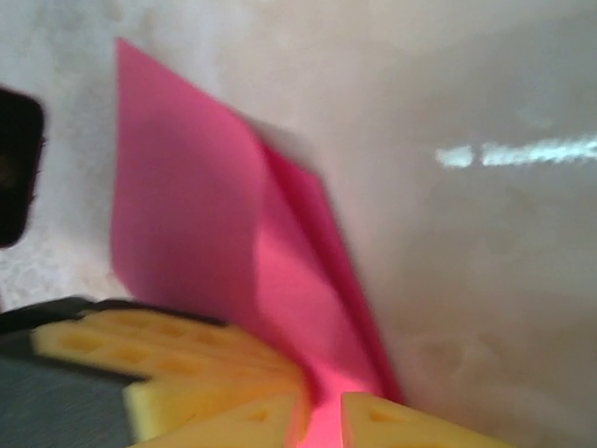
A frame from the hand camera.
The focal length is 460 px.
Operator: The surface at (389,379) and the surface at (128,56): which of them is farther from the lens?
Robot: surface at (128,56)
Operator: distance the surface at (354,259) and the surface at (389,379)
Answer in cm. Leave out the unit.
Robot: 2.6
Operator: Say the depth of the surface at (441,52). Answer in cm. Leave out the unit.
Robot: 7.2
Operator: At what distance from the camera does the surface at (354,259) appear? Answer in cm. Leave out the unit.
Robot: 9.5
Operator: Can you tell how far the surface at (6,152) is from the camera? Answer in cm. Leave out the unit.
Robot: 10.6
